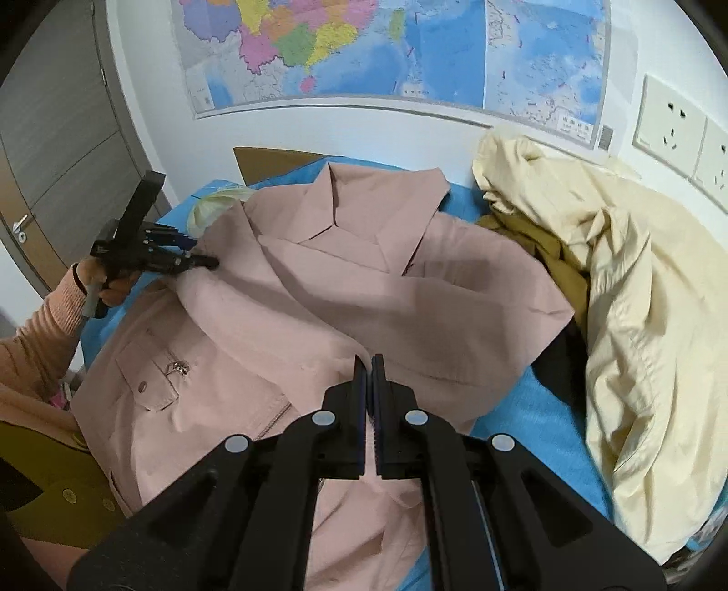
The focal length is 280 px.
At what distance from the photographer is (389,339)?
8.77 inches

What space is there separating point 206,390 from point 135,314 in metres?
0.16

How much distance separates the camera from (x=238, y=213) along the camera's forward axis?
0.34 metres

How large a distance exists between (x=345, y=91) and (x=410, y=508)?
18.91 inches

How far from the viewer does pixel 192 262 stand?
0.26 m

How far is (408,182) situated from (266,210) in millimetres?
195

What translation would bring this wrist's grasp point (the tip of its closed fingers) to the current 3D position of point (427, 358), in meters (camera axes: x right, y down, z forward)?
(0.045, 0.010, 0.075)

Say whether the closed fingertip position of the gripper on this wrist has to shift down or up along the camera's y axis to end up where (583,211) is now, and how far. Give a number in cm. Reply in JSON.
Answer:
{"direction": "up", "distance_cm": 11.0}

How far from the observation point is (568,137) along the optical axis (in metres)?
0.20

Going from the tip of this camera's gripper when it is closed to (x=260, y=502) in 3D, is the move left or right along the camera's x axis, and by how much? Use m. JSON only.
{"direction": "left", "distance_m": 0.023}

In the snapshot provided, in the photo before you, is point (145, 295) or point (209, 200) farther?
point (209, 200)

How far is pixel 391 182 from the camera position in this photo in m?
0.33

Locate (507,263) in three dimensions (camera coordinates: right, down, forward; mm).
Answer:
(120, -29, 215)

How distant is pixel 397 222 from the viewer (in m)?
0.30

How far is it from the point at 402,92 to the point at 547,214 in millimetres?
240

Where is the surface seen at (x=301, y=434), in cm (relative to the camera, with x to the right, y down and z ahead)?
(-1.7, 3.6, 6.6)

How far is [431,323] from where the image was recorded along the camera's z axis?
0.710 feet

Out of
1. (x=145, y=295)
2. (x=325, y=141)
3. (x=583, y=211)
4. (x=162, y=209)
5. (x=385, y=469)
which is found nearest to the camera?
(x=385, y=469)

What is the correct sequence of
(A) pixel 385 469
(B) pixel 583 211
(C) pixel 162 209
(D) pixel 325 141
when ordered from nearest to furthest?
1. (A) pixel 385 469
2. (B) pixel 583 211
3. (D) pixel 325 141
4. (C) pixel 162 209

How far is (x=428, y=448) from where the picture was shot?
0.203 ft

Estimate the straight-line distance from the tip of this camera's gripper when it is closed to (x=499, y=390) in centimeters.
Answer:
10.9

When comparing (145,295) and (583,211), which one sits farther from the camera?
(145,295)

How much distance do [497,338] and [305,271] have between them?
7.56 inches

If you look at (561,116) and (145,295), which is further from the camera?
(145,295)

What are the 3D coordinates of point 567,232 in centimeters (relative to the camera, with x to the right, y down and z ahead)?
(16.6, -5.4, 18.3)

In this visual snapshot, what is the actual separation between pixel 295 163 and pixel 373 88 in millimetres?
223

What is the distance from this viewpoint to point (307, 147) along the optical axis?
0.44 meters
